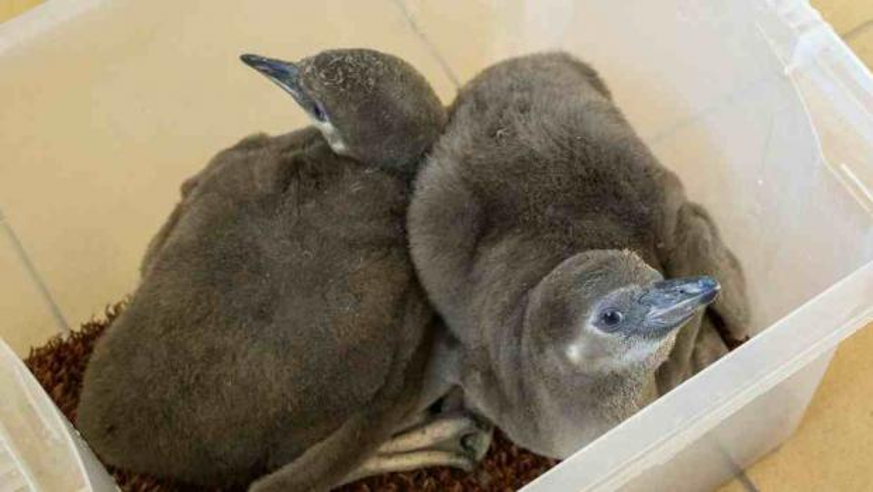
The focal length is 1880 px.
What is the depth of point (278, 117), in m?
1.252
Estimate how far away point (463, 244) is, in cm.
100.3
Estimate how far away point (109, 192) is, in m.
1.228
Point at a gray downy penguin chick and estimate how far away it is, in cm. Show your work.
Location: (563, 255)
Edges: (501, 64), (614, 425)
Size in the image = sqrt((614 - 501)^2 + (425 - 64)^2) = 378 px
True size ≈ 20.0 cm
Distance from the camera = focal length * true size / size in the image = 1880 * 20.0 / 378 = 99.5 cm
